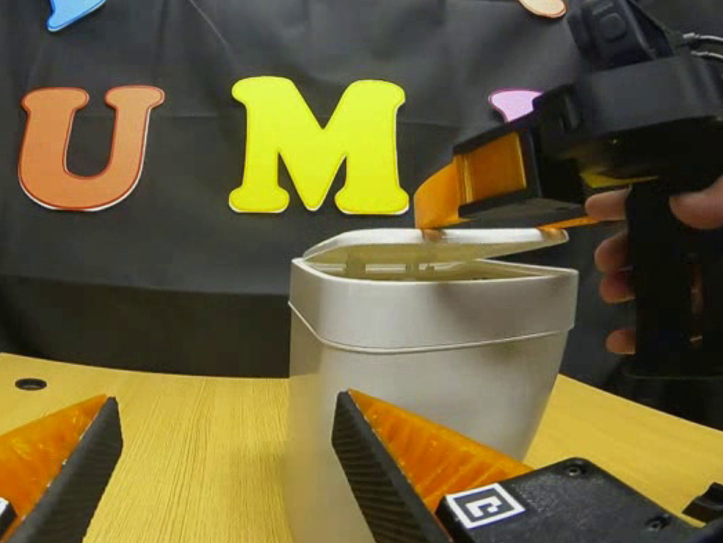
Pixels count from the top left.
the spot at (100,40) distance to camera (cm) = 64.9
the spot at (100,40) to the spot at (177,51) straight line (cm) = 17.2
camera depth of the spot at (567,419) (cm) = 59.3
the spot at (239,4) z-depth (cm) = 72.5
the spot at (177,51) z distance from camera (cm) = 70.2
the spot at (229,130) camera depth (cm) = 74.1
estimated depth of the spot at (262,278) (cm) = 76.5
